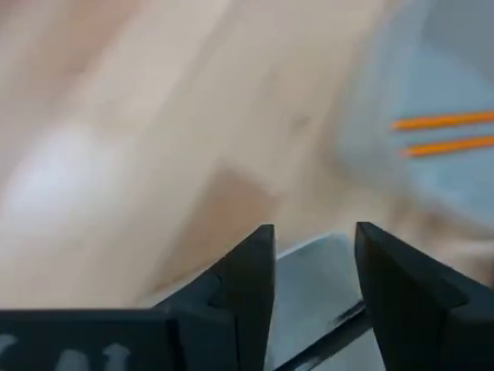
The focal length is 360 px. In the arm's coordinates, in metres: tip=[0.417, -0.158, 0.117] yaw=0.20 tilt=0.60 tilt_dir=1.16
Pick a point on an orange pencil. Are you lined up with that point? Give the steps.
Orange pencil: pixel (471, 117)
Where the gripper would land if it went straight down: (226, 233)
Error right in the image ≈ 0.196 m
Error up in the image ≈ 0.092 m
Image right, in the arm's axes = (cos(yaw), sin(yaw)) = (cos(0.20), sin(0.20)) = (0.980, 0.199)
Image up, in the arm's axes = (-sin(yaw), cos(yaw)) = (-0.199, 0.980)
Move = error right × image right + error up × image up = 0.196 × (0.980, 0.199) + 0.092 × (-0.199, 0.980) = (0.174, 0.129) m
New position = tip + move = (0.417, -0.158) + (0.174, 0.129) = (0.591, -0.029) m
Length of the move = √(0.174² + 0.129²) = 0.217 m
Lined up (within 0.02 m)? 0.217 ≥ 0.02, so no
